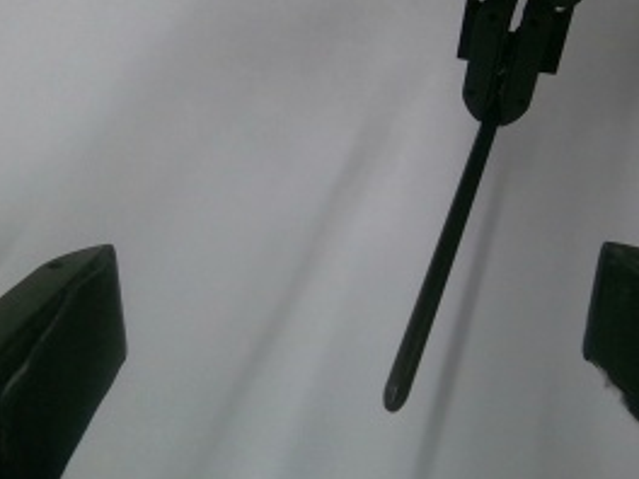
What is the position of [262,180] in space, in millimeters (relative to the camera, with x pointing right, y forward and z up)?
(-28, 257, 29)

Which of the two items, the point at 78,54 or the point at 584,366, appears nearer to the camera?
the point at 584,366

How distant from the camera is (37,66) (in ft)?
0.95

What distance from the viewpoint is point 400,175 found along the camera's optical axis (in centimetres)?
26.0

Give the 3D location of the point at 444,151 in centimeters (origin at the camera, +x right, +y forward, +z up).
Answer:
(6.3, 26.8, 4.5)

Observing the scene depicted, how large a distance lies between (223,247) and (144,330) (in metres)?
0.05

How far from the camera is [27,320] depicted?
0.07 meters

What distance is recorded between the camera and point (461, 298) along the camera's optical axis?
229 millimetres

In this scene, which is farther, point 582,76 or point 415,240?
point 582,76

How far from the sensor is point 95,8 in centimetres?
31.5

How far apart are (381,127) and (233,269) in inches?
4.29

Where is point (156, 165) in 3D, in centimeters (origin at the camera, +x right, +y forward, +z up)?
(-8.2, 26.0, 3.7)

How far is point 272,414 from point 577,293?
14.0 cm

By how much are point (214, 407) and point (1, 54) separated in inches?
9.54

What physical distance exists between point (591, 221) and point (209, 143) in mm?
189

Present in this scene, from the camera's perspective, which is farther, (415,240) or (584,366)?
(415,240)

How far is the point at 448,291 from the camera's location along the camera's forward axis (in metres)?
0.23

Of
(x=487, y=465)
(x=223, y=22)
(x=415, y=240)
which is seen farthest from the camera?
(x=223, y=22)

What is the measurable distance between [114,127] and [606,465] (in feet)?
0.88

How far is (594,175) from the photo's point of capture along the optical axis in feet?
0.86

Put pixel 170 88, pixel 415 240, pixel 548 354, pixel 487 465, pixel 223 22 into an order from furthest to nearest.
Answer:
pixel 223 22 > pixel 170 88 > pixel 415 240 > pixel 548 354 > pixel 487 465

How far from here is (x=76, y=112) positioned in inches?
10.83

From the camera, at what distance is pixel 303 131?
0.891 ft
